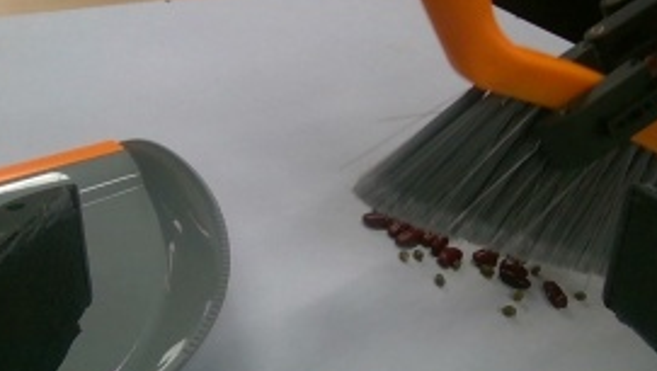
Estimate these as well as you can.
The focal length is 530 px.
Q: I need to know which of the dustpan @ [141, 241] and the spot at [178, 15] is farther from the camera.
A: The spot at [178, 15].
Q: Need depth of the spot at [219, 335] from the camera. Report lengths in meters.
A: The camera is 0.196 meters from the spot at [219, 335].
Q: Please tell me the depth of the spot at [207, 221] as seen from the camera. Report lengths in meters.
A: I'd estimate 0.210 meters.
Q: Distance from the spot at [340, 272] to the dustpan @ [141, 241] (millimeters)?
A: Around 88 millimeters, point to point.
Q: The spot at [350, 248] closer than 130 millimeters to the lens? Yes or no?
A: No
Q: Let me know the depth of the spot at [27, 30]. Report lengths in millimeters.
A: Roughly 344 millimeters from the viewpoint.
